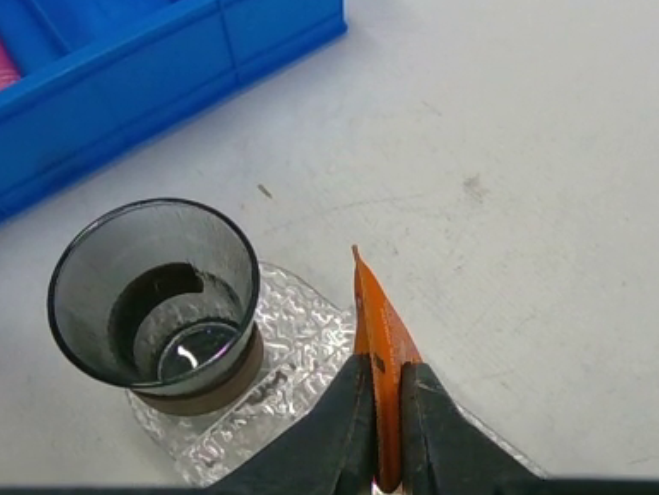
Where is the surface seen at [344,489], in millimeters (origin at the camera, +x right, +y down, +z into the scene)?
(2, 29, 78)

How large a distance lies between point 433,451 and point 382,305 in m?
0.042

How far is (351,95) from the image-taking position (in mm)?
455

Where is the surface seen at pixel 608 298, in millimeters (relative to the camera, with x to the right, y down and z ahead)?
(162, 30, 377)

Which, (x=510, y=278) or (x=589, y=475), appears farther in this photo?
(x=510, y=278)

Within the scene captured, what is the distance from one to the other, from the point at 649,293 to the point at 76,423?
328mm

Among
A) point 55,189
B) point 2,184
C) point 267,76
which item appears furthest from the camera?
point 267,76

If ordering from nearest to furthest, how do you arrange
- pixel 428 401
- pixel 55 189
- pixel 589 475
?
pixel 428 401, pixel 589 475, pixel 55 189

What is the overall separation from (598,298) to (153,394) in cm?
24.9

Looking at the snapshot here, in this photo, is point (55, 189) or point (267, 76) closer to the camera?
point (55, 189)

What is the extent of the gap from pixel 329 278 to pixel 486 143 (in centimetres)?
13.7

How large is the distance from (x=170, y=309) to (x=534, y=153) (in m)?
0.243

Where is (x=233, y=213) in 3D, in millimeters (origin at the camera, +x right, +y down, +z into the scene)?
(-57, -20, 419)

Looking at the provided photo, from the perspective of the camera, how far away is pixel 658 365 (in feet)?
1.170

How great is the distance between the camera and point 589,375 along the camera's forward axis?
35.7 centimetres

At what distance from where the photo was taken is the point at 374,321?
126mm

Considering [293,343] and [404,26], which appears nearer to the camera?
[293,343]

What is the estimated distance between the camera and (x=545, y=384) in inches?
14.04

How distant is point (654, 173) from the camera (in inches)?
16.30

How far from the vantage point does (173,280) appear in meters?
0.332

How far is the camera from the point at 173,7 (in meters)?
0.381

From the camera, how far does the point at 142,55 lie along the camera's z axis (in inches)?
15.33

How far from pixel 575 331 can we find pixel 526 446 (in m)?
0.073
